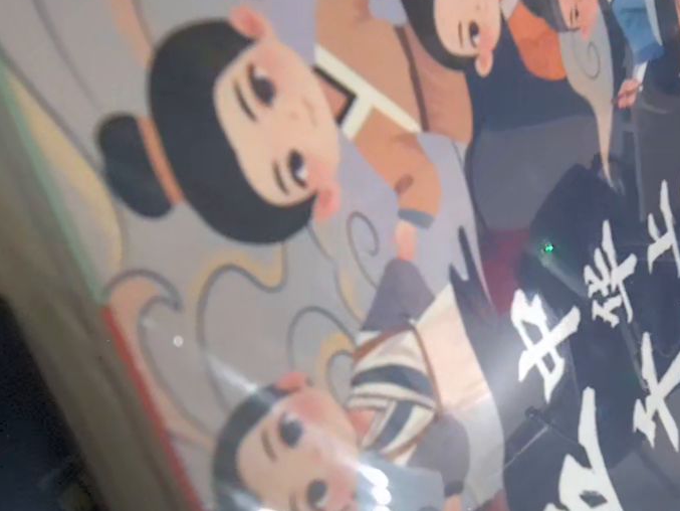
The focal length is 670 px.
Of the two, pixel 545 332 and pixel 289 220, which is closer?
pixel 289 220

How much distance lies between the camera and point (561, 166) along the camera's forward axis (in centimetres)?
11.7

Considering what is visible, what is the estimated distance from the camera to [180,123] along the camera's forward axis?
0.228 ft

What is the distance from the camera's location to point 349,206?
0.082 meters

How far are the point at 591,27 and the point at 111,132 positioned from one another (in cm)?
9.8

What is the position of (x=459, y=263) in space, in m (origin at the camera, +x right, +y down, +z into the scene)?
(0.017, 0.001, 0.095)

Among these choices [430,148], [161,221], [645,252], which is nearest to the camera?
[161,221]

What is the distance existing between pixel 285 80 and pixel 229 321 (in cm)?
2.5

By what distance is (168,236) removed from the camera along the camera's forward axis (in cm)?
6.8

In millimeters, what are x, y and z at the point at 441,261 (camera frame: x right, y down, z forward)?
(14, 1, 92)

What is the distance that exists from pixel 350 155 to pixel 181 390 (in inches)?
1.27

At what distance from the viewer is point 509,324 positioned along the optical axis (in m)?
0.102

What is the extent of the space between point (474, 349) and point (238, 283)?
39 mm

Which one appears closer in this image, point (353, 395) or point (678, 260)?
point (353, 395)

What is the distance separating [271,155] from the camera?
0.076 m

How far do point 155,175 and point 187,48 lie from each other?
12 mm

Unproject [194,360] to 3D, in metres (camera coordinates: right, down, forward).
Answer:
(-0.013, 0.010, 0.068)

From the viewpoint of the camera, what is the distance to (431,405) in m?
0.088

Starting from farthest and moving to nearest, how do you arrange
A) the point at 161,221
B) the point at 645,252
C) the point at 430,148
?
the point at 645,252 → the point at 430,148 → the point at 161,221

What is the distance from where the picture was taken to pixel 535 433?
104 mm

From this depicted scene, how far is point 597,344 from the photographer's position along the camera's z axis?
0.120 meters

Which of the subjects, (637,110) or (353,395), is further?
(637,110)

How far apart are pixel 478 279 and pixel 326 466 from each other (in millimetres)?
36
